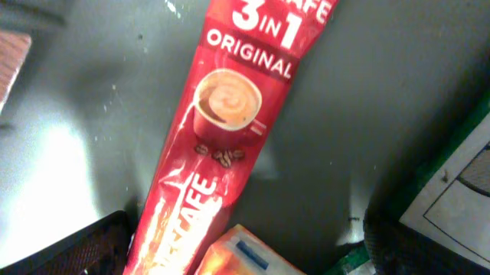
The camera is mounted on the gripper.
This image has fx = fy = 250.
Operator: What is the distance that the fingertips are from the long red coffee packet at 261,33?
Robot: 6.8cm
